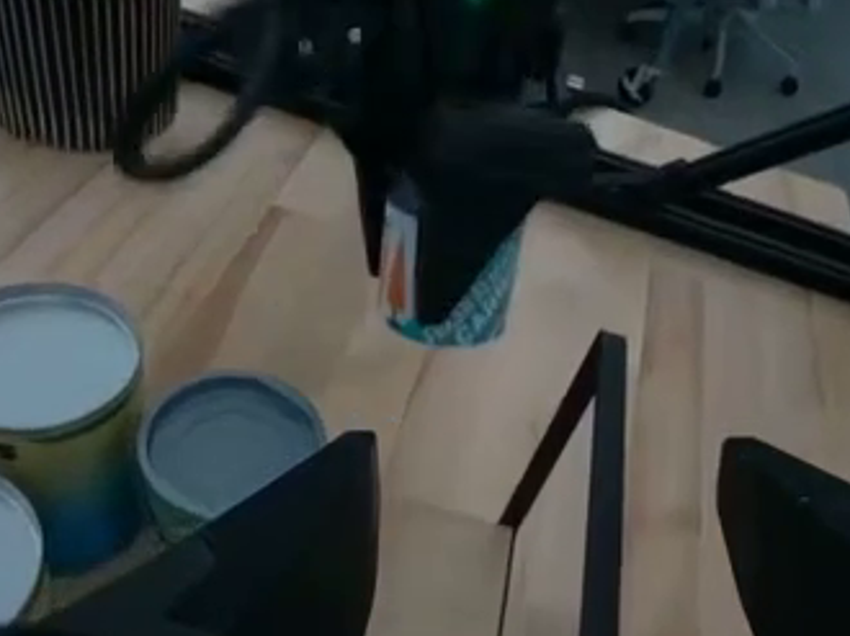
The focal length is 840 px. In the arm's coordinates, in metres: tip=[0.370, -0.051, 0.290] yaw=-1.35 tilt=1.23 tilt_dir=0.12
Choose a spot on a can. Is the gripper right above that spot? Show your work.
Can: at (34, 351)
Spot straight below the gripper: below the image
Offset right in the image: about -0.134 m
Offset up in the image: about 0.147 m
Image right, in the arm's axes = (cos(yaw), sin(yaw)) = (cos(-1.35), sin(-1.35)) = (0.219, -0.976)
Image up, in the arm's axes = (-sin(yaw), cos(yaw)) = (0.976, 0.219)
Move = offset right * image right + offset up * image up = -0.134 * (0.219, -0.976) + 0.147 * (0.976, 0.219) = (0.114, 0.163) m
Target = tip + move = (0.370, -0.051) + (0.114, 0.163) = (0.484, 0.112) m
Distance to move = sqrt(0.114^2 + 0.163^2) = 0.199 m
Lined up (within 0.02 m)? 0.199 >= 0.02, so no
